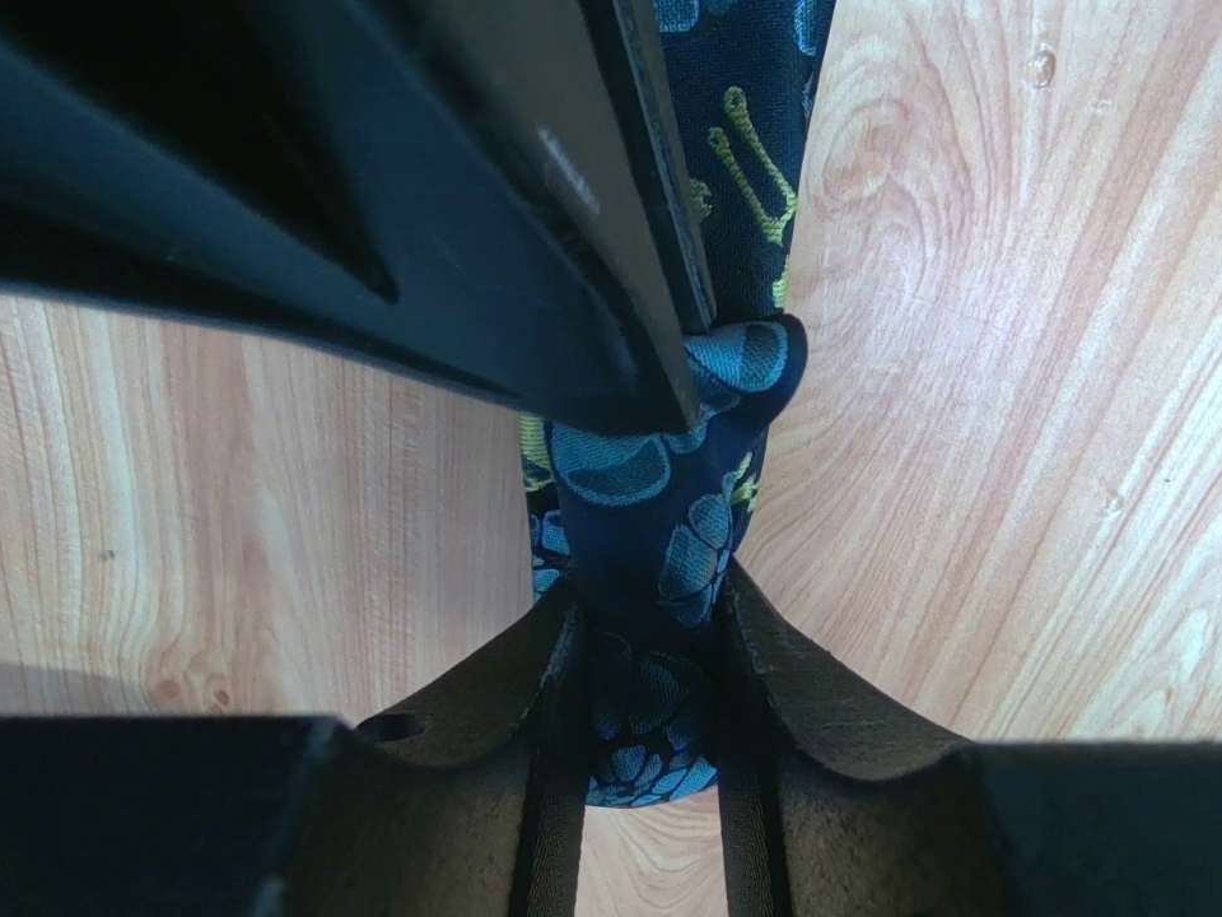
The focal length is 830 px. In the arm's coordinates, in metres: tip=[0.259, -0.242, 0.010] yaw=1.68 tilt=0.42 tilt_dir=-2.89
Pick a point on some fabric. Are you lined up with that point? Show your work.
Fabric: at (640, 501)
Where the gripper would land: (656, 571)
Gap right in the picture ≈ 0.001 m
Gap up in the picture ≈ 0.033 m
Picture right, in the arm's axes = (cos(yaw), sin(yaw)) = (cos(1.68), sin(1.68)) = (-0.109, 0.994)
Picture up, in the arm's axes = (-sin(yaw), cos(yaw)) = (-0.994, -0.109)
Move = gap right * picture right + gap up * picture up = 0.001 * (-0.109, 0.994) + 0.033 * (-0.994, -0.109) = (-0.033, -0.003) m
Goal = tip + move = (0.259, -0.242) + (-0.033, -0.003) = (0.226, -0.245) m
Length of the move = sqrt((-0.033)^2 + (-0.003)^2) = 0.033 m
Lined up (within 0.02 m)? 0.033 >= 0.02, so no
